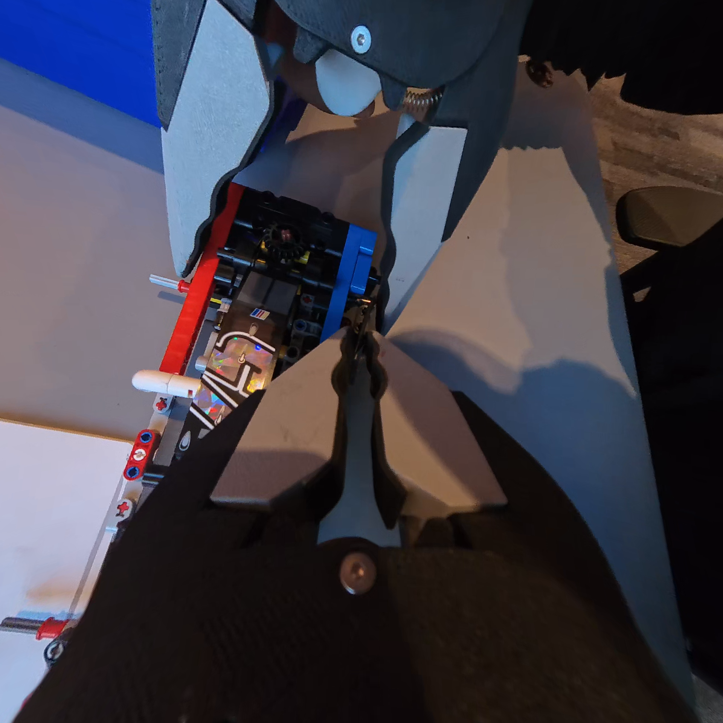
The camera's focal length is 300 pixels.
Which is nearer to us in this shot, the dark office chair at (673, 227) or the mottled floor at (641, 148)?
The dark office chair
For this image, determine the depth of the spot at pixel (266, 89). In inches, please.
3.9 inches
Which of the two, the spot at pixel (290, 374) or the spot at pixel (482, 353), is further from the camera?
The spot at pixel (482, 353)
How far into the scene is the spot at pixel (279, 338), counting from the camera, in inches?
4.9 inches
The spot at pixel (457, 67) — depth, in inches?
3.7 inches
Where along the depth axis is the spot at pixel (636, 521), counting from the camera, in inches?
8.9 inches
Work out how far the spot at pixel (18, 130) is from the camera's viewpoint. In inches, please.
7.1 inches
